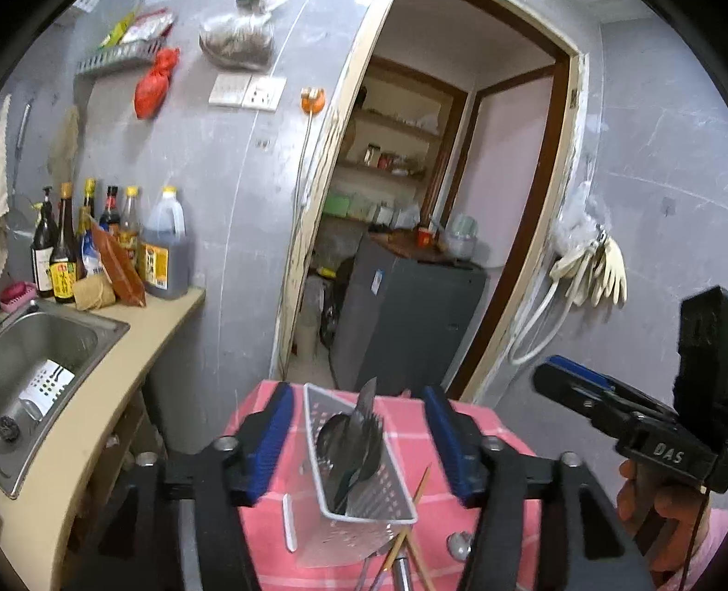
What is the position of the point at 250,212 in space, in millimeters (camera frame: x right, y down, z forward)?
(-262, -195, 604)

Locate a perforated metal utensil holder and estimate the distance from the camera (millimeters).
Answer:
(364, 530), 137 millimeters

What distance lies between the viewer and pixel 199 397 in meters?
0.754

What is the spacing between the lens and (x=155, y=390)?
714 millimetres

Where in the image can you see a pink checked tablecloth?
(410, 433)

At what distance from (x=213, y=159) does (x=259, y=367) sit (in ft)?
1.875

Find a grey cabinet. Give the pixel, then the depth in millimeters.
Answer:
(410,318), 1201 millimeters

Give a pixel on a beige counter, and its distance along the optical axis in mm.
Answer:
(147, 327), 429 mm

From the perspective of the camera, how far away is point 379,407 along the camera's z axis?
0.438 metres

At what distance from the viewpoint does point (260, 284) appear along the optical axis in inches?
26.51

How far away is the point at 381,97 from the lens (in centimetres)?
165.5

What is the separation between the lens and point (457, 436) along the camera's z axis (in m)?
0.080

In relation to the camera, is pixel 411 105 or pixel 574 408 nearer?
pixel 574 408

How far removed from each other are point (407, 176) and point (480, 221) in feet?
2.333

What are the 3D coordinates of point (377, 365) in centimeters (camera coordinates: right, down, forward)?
(6.0, 31.5, 125.8)

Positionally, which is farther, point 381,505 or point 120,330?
point 120,330

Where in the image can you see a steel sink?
(45, 336)

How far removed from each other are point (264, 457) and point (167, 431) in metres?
1.084

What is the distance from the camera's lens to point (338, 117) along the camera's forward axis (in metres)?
0.568

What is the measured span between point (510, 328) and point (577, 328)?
24.1cm

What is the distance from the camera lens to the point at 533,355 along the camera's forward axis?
0.818 metres

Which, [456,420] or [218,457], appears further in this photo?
[456,420]
